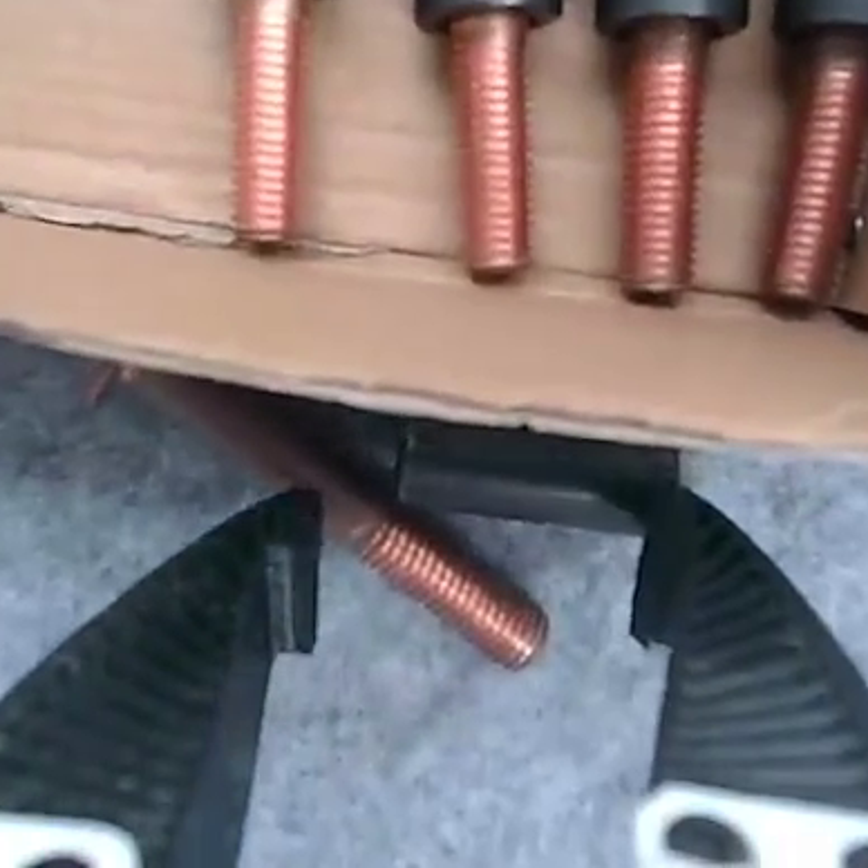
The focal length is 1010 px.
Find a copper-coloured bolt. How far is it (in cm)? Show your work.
Position in the image: (665, 83)
Opposite edges: (649, 300), (670, 21)
Span in the image = √((670 - 649)² + (300 - 21)²) = 280 px
Real span ≈ 3.1 cm
Depth = focal length × real span / span in the image = 1010 × 3.1 / 280 = 11.2 cm
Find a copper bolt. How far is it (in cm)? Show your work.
Position in the image: (486, 45)
Opposite edges: (487, 14), (492, 280)
Span in the image = √((492 - 487)² + (280 - 14)²) = 266 px
Real span ≈ 3.0 cm
Depth = focal length × real span / span in the image = 1010 × 3.0 / 266 = 11.4 cm
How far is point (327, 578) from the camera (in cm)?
14.1
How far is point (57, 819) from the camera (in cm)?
7.5
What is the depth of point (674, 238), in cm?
11.6
